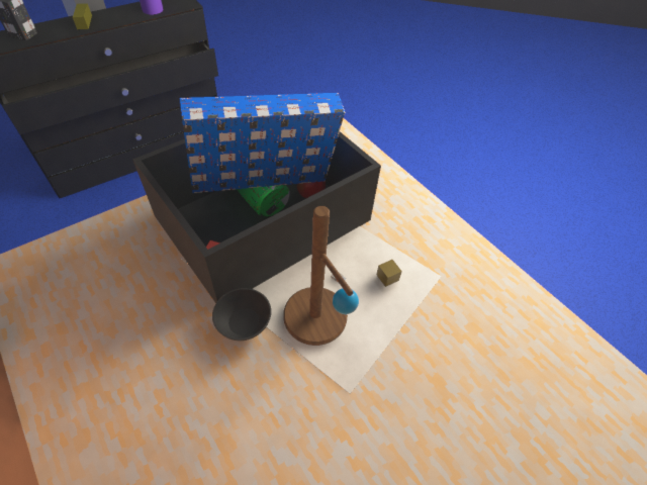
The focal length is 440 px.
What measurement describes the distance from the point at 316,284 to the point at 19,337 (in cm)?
56.3

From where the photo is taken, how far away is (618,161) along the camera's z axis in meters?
2.382

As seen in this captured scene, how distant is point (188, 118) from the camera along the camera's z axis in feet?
2.395

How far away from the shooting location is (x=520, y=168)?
7.580 ft

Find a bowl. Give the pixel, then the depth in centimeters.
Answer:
(242, 314), 85.0 centimeters

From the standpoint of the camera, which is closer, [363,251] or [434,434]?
[434,434]

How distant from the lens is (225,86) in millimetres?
2664

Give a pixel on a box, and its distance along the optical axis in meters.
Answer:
(260, 139), 0.813 meters

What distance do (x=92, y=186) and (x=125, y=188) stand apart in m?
0.152

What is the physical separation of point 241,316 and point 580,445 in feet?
2.078

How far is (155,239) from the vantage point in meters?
0.961

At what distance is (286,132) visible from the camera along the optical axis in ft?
2.668

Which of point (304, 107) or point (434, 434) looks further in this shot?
point (304, 107)

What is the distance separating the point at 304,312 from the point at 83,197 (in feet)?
5.432

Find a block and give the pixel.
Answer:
[388, 273]

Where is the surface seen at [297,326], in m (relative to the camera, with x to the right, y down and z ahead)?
(-0.049, 0.160, 0.828)

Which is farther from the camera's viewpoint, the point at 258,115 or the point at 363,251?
the point at 363,251

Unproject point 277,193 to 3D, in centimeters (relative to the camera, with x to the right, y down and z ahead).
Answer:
(-10.2, -10.9, 96.7)

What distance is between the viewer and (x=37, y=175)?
2.123 metres

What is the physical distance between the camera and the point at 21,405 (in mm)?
732

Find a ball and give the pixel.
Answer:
(345, 302)
